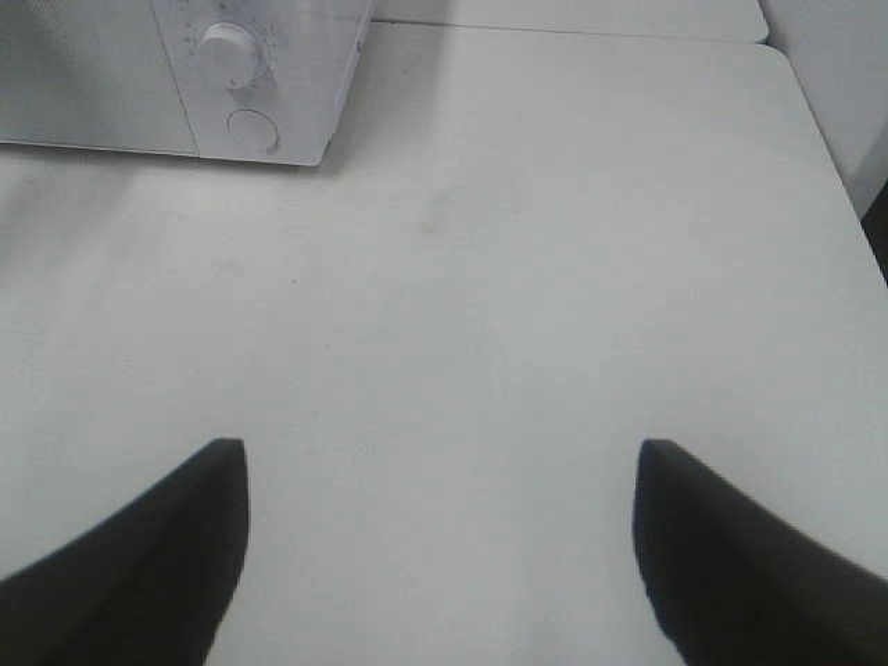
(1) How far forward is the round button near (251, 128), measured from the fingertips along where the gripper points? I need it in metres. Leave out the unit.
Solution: 0.412
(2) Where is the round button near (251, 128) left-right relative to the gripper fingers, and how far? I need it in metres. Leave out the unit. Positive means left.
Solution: +0.129
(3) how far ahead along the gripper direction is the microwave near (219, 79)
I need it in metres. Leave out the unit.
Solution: 0.374
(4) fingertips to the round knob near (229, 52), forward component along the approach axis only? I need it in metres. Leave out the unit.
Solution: 0.363
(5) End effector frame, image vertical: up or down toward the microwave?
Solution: up
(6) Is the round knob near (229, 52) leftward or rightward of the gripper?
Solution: left
